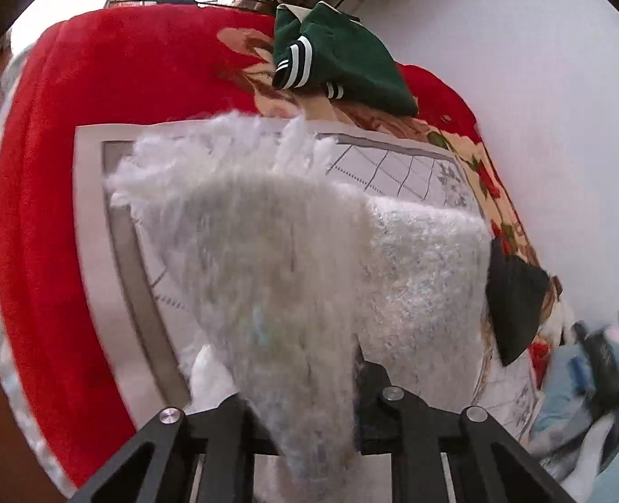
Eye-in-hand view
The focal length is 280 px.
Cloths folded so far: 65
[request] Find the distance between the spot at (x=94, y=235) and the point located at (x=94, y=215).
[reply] about 1.8 cm
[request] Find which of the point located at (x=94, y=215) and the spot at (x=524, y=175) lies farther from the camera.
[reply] the spot at (x=524, y=175)
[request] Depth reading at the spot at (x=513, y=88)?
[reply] about 80.9 cm
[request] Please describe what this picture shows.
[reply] The picture shows a black gripper holding a fluffy white cloth above a surface covered with red and patterned fabrics, with a folded green fabric item lying farther back.
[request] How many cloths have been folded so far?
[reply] A total of 65 cloths have been folded so far.
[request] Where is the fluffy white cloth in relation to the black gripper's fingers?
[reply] Between the gripper's fingers
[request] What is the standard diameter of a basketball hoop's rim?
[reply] 18 inches (about 46 cm)
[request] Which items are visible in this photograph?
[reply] A black gripper, a fluffy white cloth, a folded green fabric item with white stripes, a dark piece of cloth, and red and patterned fabrics are visible.
